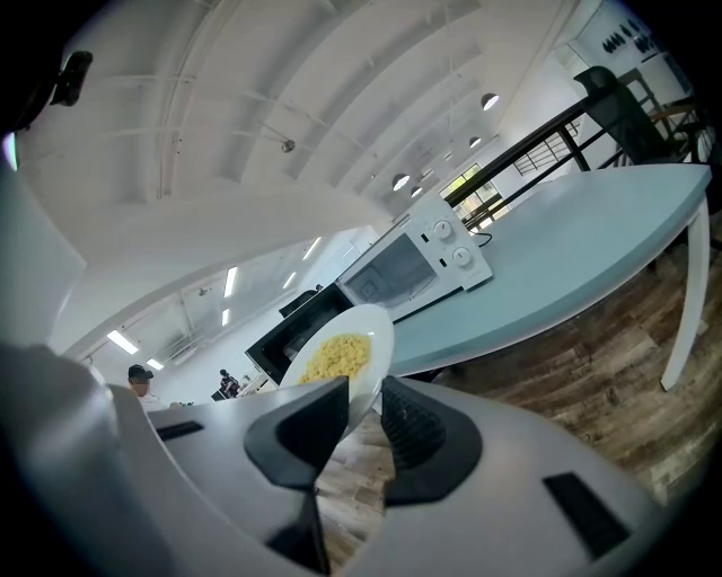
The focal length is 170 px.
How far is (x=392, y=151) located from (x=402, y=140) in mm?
429

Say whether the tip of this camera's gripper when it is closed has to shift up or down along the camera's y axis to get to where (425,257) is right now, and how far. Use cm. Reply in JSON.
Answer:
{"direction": "up", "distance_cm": 14.5}

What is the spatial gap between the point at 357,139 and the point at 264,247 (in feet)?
10.94

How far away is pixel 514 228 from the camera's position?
484 mm

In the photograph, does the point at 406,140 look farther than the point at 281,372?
Yes

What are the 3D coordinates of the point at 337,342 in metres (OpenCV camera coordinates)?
(-0.025, 0.050, 0.164)

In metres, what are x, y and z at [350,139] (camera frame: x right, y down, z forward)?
(-0.283, -3.468, 3.095)

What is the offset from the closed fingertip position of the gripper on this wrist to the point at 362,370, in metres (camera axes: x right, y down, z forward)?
(0.007, 0.010, 0.023)

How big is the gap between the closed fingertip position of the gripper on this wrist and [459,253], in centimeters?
36.4

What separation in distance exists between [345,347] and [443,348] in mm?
247

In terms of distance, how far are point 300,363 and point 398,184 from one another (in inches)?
191.26

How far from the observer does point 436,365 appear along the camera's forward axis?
33.9 cm

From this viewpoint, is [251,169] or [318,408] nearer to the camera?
[318,408]

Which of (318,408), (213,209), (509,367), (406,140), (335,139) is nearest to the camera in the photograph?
(318,408)

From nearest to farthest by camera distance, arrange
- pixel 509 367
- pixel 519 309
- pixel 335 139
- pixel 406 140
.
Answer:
pixel 519 309
pixel 509 367
pixel 335 139
pixel 406 140

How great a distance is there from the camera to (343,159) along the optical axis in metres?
3.58

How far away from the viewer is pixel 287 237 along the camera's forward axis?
8.728 feet

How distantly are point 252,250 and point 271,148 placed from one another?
75.78 inches

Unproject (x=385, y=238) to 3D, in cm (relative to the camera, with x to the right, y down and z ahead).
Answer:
(6.3, -14.8, 45.9)

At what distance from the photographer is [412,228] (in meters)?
0.42

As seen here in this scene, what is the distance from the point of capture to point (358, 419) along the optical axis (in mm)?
99

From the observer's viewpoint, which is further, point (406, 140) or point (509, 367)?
point (406, 140)

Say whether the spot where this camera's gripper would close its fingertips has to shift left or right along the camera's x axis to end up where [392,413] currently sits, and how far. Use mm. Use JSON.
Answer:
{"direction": "right", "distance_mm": 24}

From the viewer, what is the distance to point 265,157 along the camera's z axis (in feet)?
7.51

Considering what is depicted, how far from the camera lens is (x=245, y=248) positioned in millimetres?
2014

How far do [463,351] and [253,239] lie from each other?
2.72m

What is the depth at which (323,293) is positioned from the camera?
0.55m
